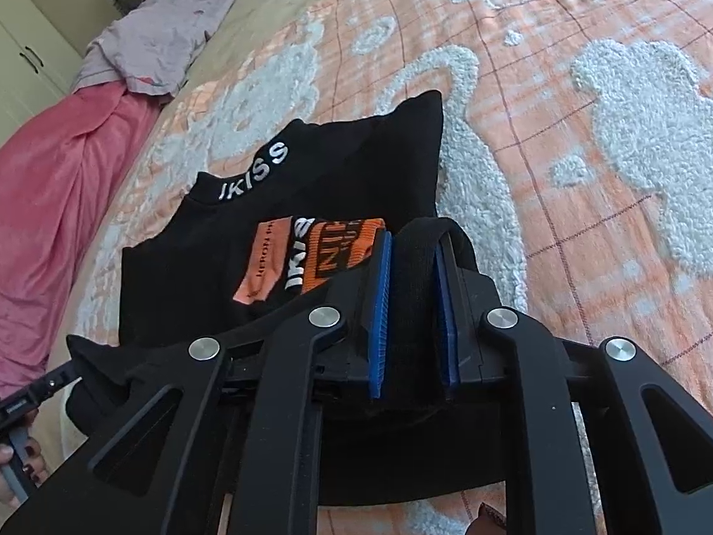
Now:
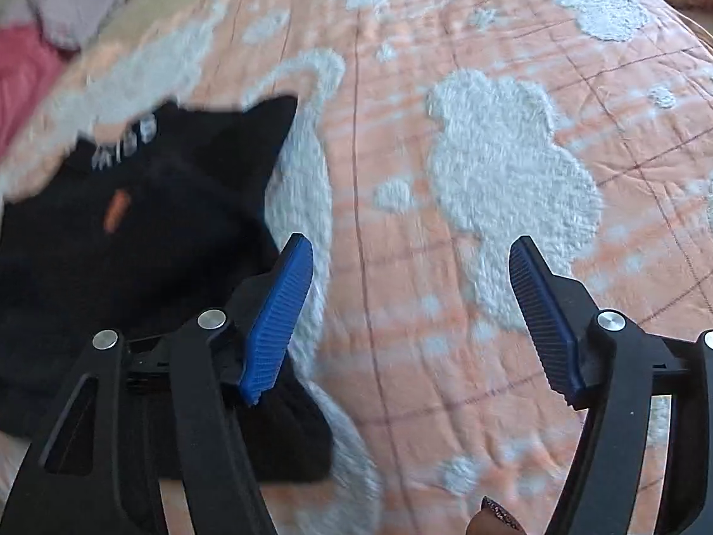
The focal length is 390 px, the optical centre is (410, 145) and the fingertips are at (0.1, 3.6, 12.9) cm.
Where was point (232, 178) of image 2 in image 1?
[387, 187]
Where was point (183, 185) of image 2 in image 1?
[336, 201]
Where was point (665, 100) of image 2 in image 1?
out of view
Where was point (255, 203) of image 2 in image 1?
[425, 207]
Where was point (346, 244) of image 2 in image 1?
[536, 226]
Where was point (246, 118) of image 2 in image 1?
[387, 124]
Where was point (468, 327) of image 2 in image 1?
[669, 282]
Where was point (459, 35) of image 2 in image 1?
[578, 8]
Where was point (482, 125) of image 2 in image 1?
[632, 89]
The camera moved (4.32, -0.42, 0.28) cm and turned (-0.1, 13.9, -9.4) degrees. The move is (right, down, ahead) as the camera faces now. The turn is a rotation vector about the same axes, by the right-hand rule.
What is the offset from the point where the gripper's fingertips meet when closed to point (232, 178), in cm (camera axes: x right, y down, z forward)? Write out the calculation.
Match in image 1: (387, 187)
Lens distortion: too large to triangulate
Depth ≈ 22.7 cm
Right of the camera ≈ -11.3 cm
Down from the camera ≈ 2.1 cm
Offset = (right, down, depth) − fingertips = (-11.3, 2.1, 22.7) − (0.1, 3.6, 12.9) = (-11.4, -1.5, 9.8) cm
Would the fingertips close on that exact spot? no
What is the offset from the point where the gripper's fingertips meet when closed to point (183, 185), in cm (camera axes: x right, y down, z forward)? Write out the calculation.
Match in image 1: (336, 201)
Lens distortion: too large to triangulate
Depth ≈ 24.2 cm
Right of the camera ≈ -16.2 cm
Down from the camera ≈ 2.9 cm
Offset = (right, down, depth) − fingertips = (-16.2, 2.9, 24.2) − (0.1, 3.6, 12.9) = (-16.3, -0.7, 11.3) cm
Would the fingertips close on that exact spot? no
